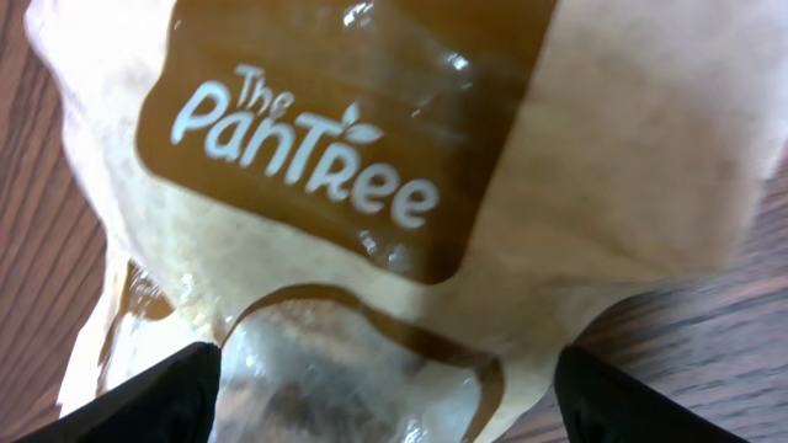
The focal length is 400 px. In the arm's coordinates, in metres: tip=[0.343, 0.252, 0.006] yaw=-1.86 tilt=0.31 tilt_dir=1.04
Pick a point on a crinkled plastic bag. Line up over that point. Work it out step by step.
Crinkled plastic bag: pixel (395, 177)
Going straight down, the gripper lands at: (389, 366)
Gap right in the picture ≈ 0.001 m
Gap up in the picture ≈ 0.046 m
Picture right, in the arm's axes = (cos(yaw), sin(yaw)) = (cos(-1.86), sin(-1.86)) = (-0.285, -0.958)
Picture up, in the arm's axes = (-sin(yaw), cos(yaw)) = (0.958, -0.285)
Move = gap right · picture right + gap up · picture up = 0.001 · (-0.285, -0.958) + 0.046 · (0.958, -0.285) = (0.044, -0.014) m
New position = tip + move = (0.343, 0.252) + (0.044, -0.014) = (0.387, 0.238) m
Length of the move = √(0.044² + (-0.014)²) = 0.046 m
Lined up before moving (within 0.02 m)? 0.046 ≥ 0.02, so no
